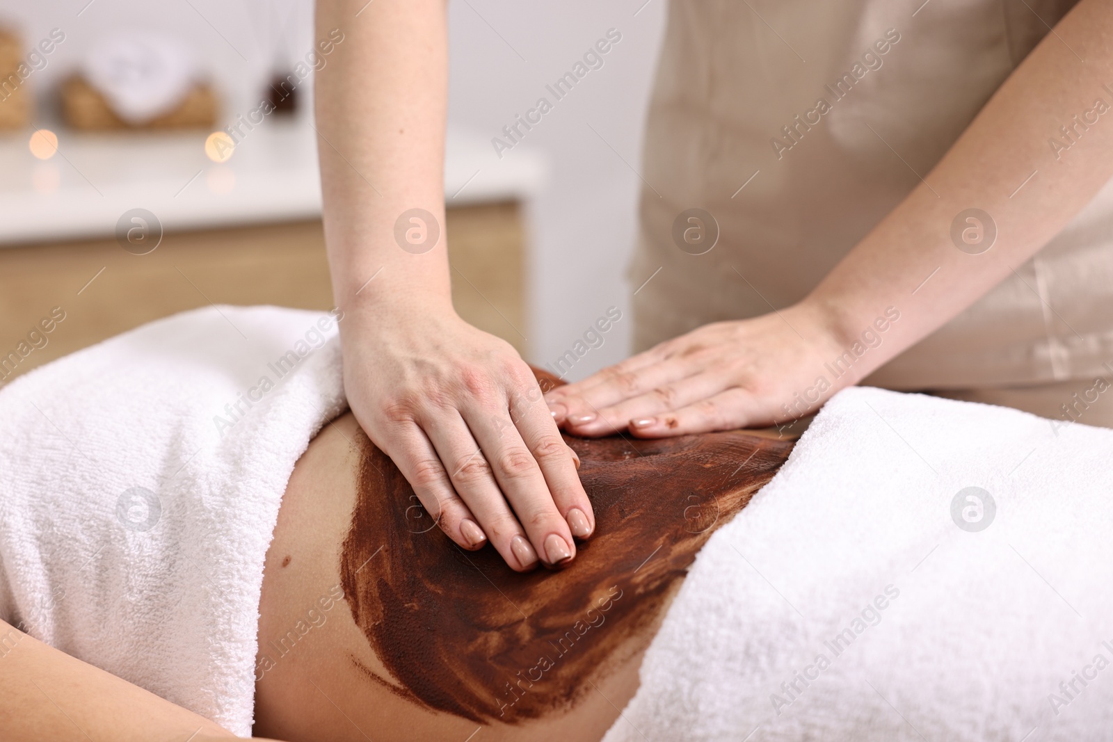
(1) How far apart are the rolled white towel near 140,74 and the wicker basket near 107,119 in real space, point to point (m)? Just the number.
Solution: 0.09
(2) Judging by the image, how wide do you think the rolled white towel near 140,74 is (m)? Just the number.
Solution: 0.18
(3) How far does the camera sit from the rolled white towel near 140,74 (m)? Just the number.
Solution: 2.06
